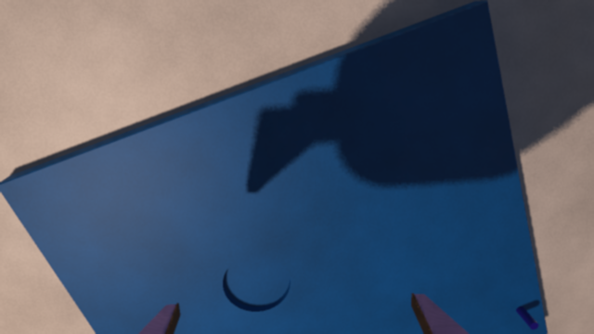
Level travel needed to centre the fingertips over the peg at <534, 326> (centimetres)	12.7
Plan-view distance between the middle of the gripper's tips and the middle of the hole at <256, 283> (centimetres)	3.3
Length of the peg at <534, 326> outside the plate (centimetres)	1.2
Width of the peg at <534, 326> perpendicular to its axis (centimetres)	0.4
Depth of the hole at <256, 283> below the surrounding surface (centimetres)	0.4
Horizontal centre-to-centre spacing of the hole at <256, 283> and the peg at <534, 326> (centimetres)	13.2
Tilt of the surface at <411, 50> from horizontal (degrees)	0
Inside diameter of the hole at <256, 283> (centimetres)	3.1
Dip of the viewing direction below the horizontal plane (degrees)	70
